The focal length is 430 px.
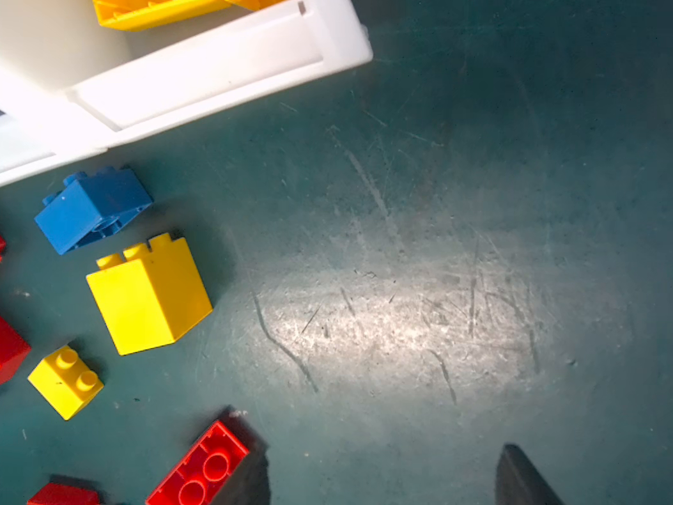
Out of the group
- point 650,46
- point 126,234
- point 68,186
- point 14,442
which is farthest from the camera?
point 14,442

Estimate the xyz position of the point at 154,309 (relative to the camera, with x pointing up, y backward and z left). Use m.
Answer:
(-0.024, -0.203, 0.081)

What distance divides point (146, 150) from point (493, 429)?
0.685 feet

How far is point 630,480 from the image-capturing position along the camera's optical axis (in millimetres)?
190

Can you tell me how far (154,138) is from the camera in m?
0.212

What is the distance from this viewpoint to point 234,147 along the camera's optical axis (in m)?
0.201

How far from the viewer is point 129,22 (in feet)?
0.563

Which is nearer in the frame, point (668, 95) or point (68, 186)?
point (668, 95)

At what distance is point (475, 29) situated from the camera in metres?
0.158

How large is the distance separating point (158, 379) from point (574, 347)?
0.217m

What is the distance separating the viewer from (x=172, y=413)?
258mm

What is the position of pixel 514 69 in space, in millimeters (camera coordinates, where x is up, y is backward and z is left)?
(66, -158, -69)

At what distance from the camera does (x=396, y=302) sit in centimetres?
19.9

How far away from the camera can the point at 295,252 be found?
0.207m

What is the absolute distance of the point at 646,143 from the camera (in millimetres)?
152

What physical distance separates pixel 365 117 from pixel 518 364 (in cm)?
12.3

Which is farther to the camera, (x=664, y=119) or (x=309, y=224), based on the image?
(x=309, y=224)

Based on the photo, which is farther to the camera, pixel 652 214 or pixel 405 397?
pixel 405 397

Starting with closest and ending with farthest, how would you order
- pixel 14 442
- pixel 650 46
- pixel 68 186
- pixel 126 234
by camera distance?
pixel 650 46 → pixel 68 186 → pixel 126 234 → pixel 14 442

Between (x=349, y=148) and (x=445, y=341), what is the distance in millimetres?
93

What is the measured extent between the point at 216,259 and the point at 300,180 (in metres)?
0.060

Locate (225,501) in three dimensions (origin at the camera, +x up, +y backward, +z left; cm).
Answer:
(-4.3, -8.4, 2.0)

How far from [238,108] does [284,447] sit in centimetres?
16.8
